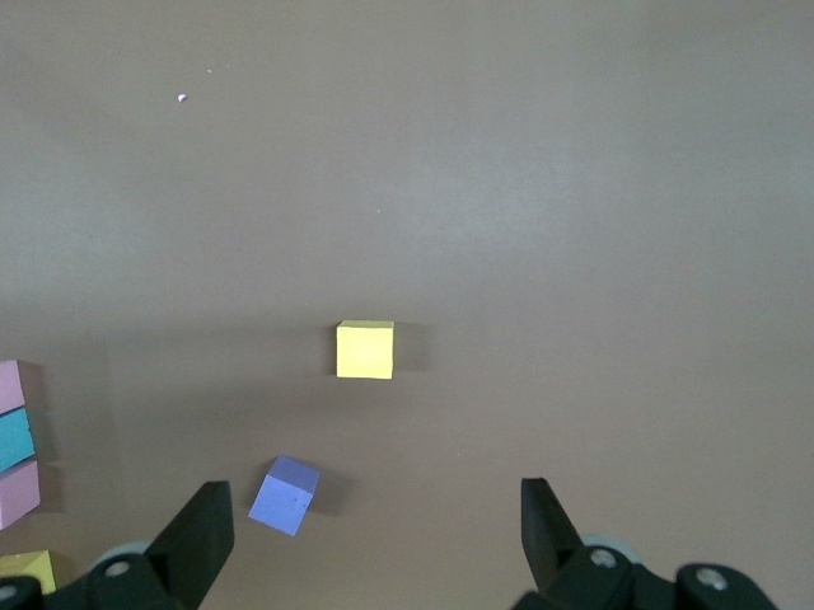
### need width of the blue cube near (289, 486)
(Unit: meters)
Roughly 0.060 m.

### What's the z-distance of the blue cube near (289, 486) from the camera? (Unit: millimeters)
Roughly 579 mm.

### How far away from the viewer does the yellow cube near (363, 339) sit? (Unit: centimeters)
Roughly 56.2 cm.

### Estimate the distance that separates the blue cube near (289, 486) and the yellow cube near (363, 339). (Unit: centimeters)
Roughly 19.6 cm.

